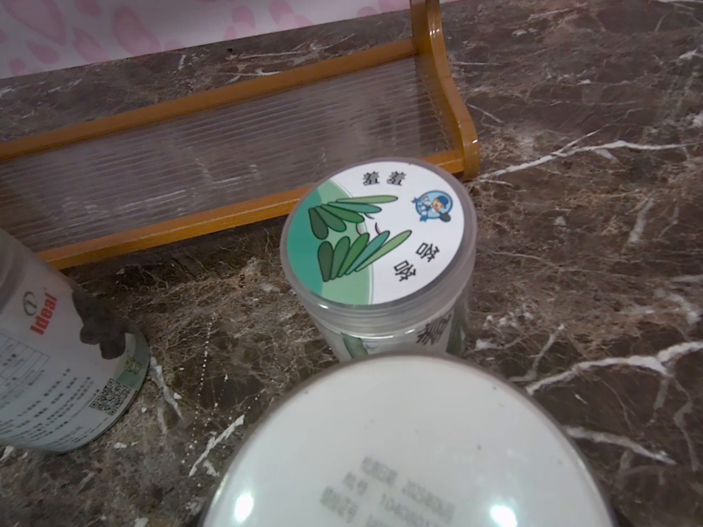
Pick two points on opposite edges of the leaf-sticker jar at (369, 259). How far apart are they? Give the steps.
Physical span ≈ 8.0 cm
Endpoints: (282, 264), (475, 253)
Span in the image = sqrt((475 - 282)^2 + (264 - 253)^2) = 193 px
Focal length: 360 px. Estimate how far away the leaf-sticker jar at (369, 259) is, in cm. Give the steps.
Distance from the camera = focal length * physical span / span in the image = 360 * 8.0 / 193 = 14.9 cm
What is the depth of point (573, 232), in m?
0.249
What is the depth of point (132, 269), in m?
0.289
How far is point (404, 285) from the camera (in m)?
0.142
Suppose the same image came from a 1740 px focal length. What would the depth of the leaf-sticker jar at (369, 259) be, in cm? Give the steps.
Distance from the camera = focal length * physical span / span in the image = 1740 * 8.0 / 193 = 72.1 cm
